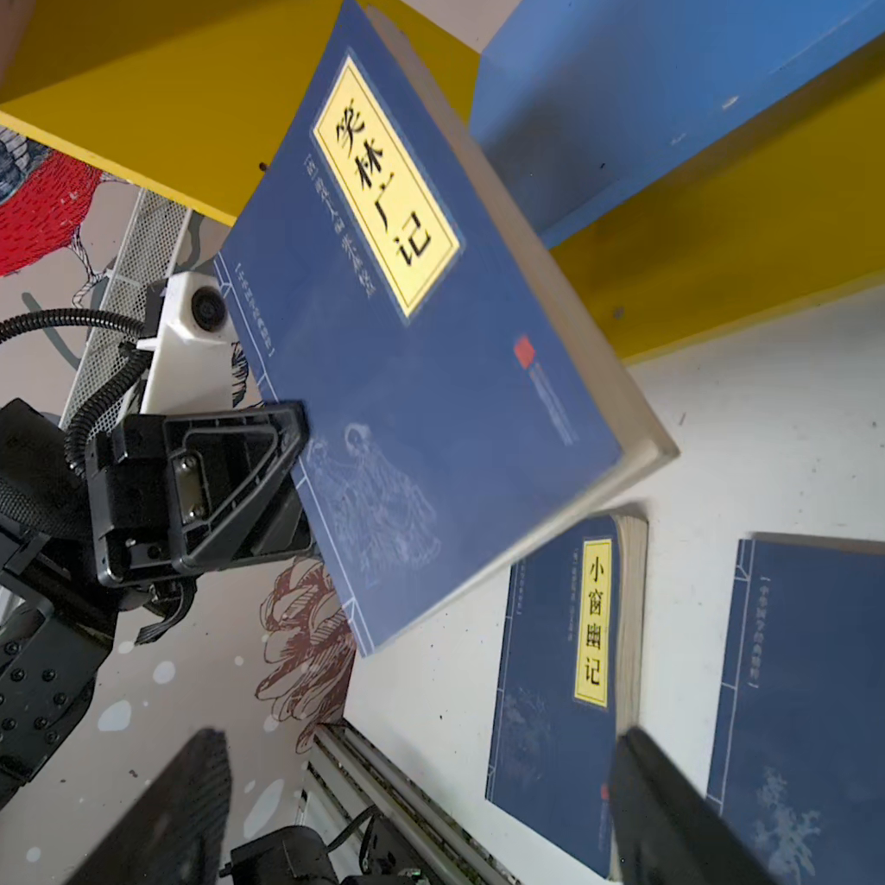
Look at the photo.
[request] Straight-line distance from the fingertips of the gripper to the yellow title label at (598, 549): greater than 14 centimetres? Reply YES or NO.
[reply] YES
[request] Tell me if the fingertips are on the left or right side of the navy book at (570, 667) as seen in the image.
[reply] left
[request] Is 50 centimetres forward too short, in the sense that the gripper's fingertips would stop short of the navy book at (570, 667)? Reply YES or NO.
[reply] NO
